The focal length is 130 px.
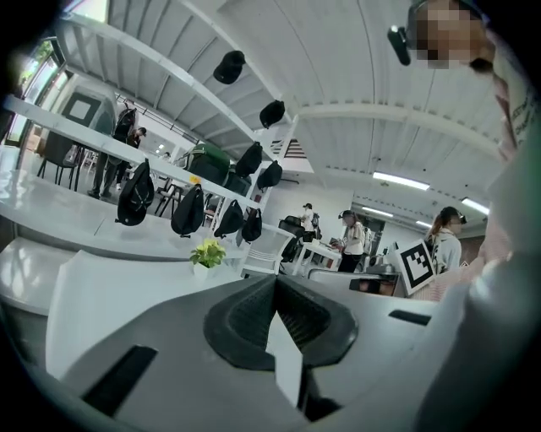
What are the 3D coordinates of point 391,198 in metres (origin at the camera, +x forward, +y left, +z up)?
(3.375, -4.010, 0.514)

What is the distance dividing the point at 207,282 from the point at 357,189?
191.57 inches

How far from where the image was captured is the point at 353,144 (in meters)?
2.158

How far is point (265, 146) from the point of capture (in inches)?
34.89

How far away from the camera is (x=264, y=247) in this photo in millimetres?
1244

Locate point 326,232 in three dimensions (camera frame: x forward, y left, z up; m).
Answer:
(3.998, -1.770, -0.615)

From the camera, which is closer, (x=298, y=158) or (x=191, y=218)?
(x=191, y=218)

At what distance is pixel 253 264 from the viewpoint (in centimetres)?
122.1

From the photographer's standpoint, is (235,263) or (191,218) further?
(235,263)

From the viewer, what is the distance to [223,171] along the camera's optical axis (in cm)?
83.9

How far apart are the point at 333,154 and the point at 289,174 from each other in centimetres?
209.6

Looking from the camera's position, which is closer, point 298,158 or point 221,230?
point 221,230

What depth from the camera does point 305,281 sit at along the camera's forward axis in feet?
0.322

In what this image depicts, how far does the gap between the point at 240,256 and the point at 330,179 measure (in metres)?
4.005

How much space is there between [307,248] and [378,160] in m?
2.475

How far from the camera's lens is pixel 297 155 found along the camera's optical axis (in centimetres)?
413.5

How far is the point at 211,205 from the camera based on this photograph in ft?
5.652

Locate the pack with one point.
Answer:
[285,358]
